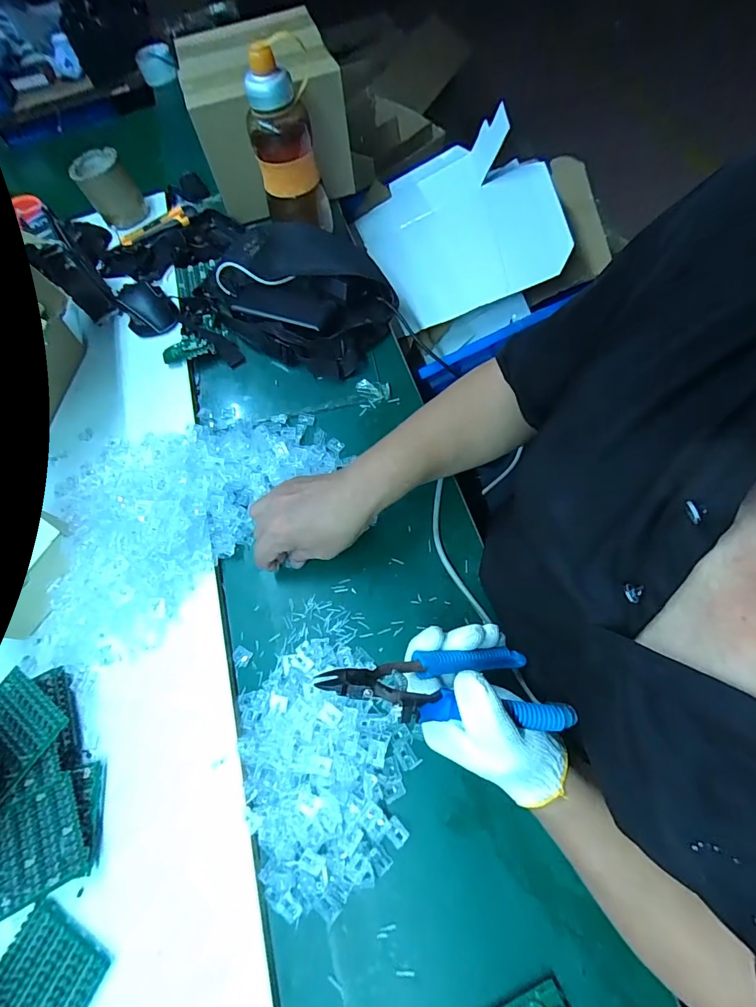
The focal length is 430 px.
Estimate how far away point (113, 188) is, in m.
0.686
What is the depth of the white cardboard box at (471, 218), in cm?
78.9
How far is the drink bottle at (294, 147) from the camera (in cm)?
58.6
